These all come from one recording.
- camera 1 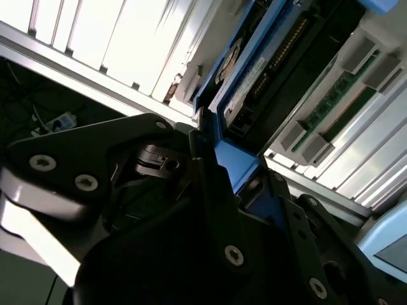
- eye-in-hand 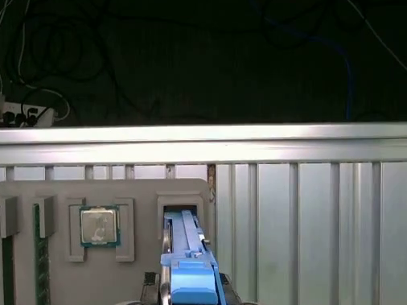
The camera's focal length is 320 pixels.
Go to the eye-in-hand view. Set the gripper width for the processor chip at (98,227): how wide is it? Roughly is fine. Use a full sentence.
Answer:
A gripper closing on the processor chip at (98,227) needs an opening of about 3 cm.
